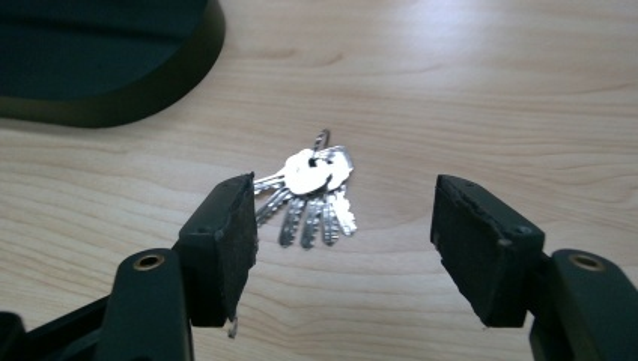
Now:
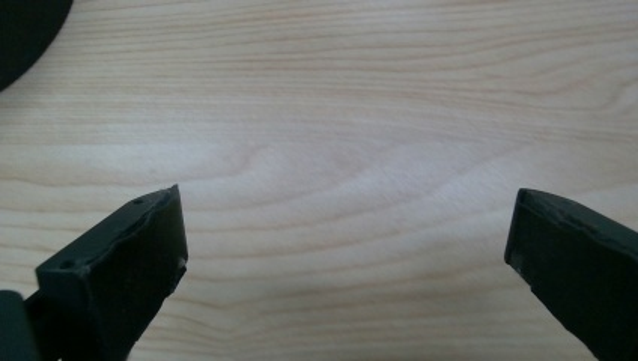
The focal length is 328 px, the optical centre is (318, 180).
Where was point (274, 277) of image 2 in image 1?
[336, 290]
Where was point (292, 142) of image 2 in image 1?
[364, 188]
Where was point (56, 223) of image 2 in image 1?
[171, 218]
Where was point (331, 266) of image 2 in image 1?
[384, 290]
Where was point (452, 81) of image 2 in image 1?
[494, 163]
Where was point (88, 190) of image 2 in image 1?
[200, 197]
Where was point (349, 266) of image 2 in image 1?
[399, 293]
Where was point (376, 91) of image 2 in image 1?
[434, 161]
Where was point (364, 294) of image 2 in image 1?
[409, 317]
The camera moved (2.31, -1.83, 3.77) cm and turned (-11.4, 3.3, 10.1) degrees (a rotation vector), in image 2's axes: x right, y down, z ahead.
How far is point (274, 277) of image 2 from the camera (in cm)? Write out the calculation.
Match in image 1: (336, 290)
Lens distortion: small
Corrected for the turn = (336, 290) rotated by (11.4, -3.3, -10.1) degrees = (329, 218)
Shift in y = 218 − 277 = -59 px
Pixels from centre = 218 − 180 = 38 px
Depth = (focal length × move down − pixels from centre × move ahead) / shift = (328 × (-1.83) − 38 × 3.77) / (-59) = (-600.24 − 143.26) / (-59) = -743.5 / (-59) = 12.6 cm
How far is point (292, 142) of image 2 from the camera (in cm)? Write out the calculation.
Match in image 1: (364, 188)
Lens distortion: small
Corrected for the turn = (364, 188) rotated by (11.4, -3.3, -10.1) degrees = (340, 116)
Shift in x = 340 − 292 = 48 px
Pixels from centre = 340 − 318 = 22 px
Depth = (focal length × move right − pixels from centre × move ahead) / shift = (328 × 2.31 − 22 × 3.77) / 48 = (757.68 − 82.94) / 48 = 674.74 / 48 = 14.1 cm
